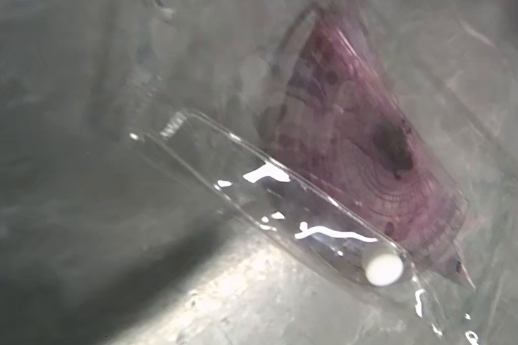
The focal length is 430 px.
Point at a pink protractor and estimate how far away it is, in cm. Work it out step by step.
Location: (340, 134)
Endpoints: (288, 32), (416, 266)
Span in the image = sqrt((416 - 288)^2 + (266 - 32)^2) = 267 px
Real span ≈ 10.1 cm
Distance = focal length * real span / span in the image = 430 * 10.1 / 267 = 16.3 cm
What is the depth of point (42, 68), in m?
0.102
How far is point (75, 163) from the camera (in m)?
0.108
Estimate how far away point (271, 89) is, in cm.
13.4
